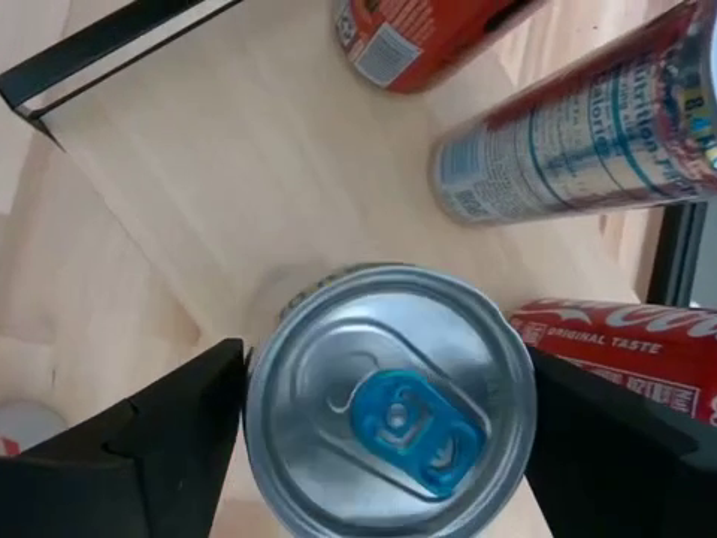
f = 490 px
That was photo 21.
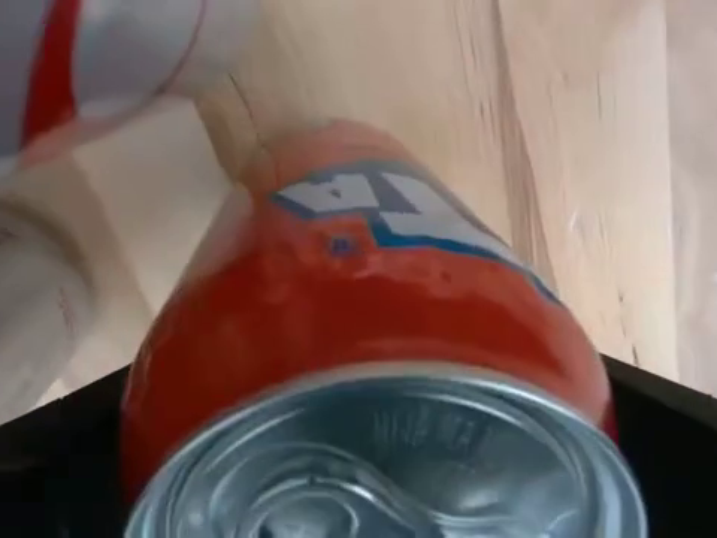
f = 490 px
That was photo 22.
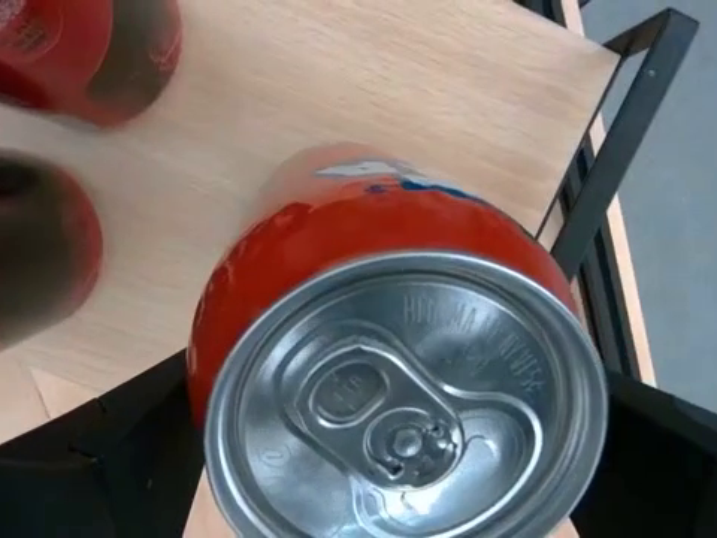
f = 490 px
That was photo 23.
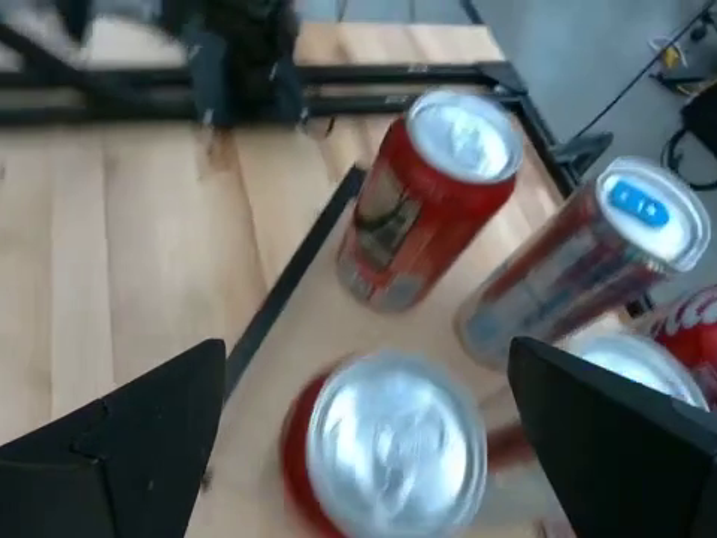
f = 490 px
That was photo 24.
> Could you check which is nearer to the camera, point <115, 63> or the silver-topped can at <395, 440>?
The silver-topped can at <395, 440> is closest.
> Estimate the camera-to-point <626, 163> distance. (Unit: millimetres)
It's 216 millimetres away.
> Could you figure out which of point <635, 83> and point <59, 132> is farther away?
Point <635, 83> is deeper.
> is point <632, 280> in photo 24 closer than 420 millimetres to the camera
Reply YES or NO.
YES
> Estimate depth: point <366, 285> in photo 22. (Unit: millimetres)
Point <366, 285> in photo 22 sits about 63 millimetres away.
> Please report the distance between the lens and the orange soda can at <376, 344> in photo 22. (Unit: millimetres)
About 57 millimetres.
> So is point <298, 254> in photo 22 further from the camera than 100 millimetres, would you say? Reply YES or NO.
NO
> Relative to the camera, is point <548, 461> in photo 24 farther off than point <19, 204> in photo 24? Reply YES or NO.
NO
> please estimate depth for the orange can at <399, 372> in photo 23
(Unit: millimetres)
About 71 millimetres from the camera.
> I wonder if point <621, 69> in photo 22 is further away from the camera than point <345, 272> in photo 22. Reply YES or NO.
YES
